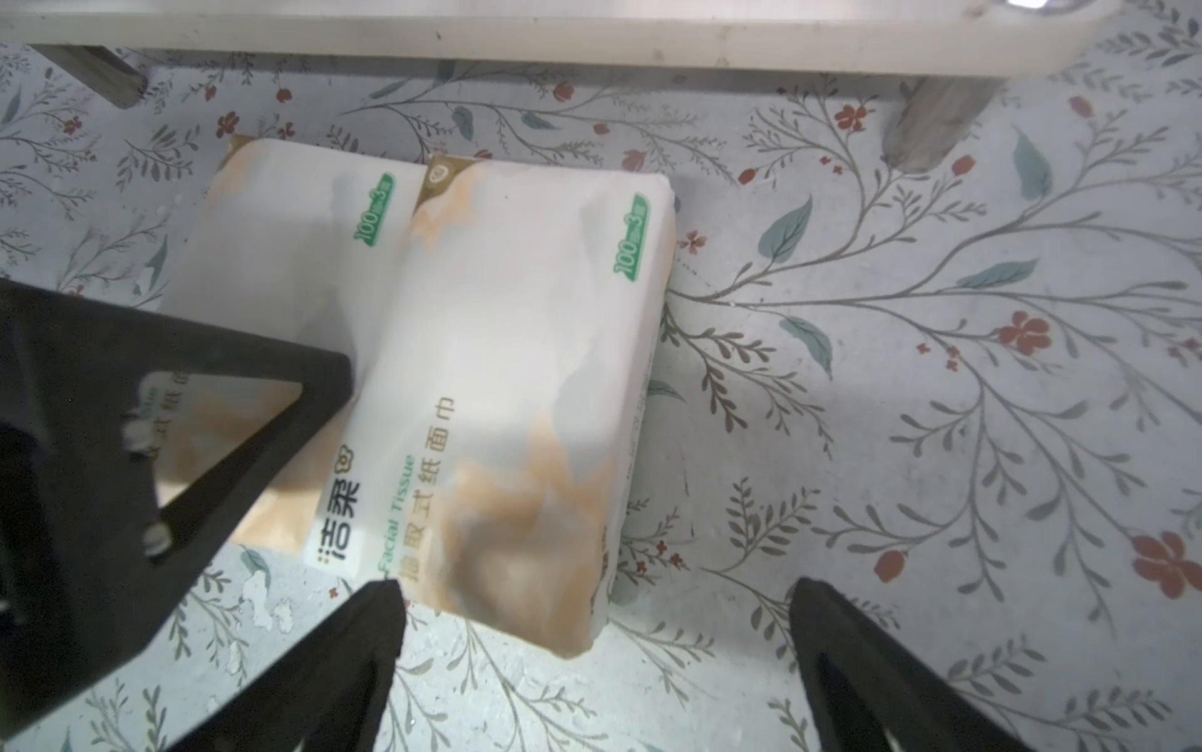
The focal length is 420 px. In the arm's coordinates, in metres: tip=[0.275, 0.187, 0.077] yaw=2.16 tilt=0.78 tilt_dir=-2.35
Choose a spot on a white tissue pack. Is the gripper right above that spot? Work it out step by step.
White tissue pack: at (482, 277)
Going straight down, the gripper lands at: (612, 591)
Error right in the image ≈ -0.038 m
Error up in the image ≈ 0.085 m
Image right, in the arm's axes = (cos(yaw), sin(yaw)) = (cos(2.16), sin(2.16)) = (-0.556, 0.831)
Image up, in the arm's axes = (-sin(yaw), cos(yaw)) = (-0.831, -0.556)
Move = error right × image right + error up × image up = -0.038 × (-0.556, 0.831) + 0.085 × (-0.831, -0.556) = (-0.050, -0.079) m
Target = tip + move = (0.275, 0.187) + (-0.050, -0.079) = (0.225, 0.108) m
Length of the move = √((-0.050)² + (-0.079)²) = 0.093 m
Lined up (within 0.02 m)? 0.093 ≥ 0.02, so no
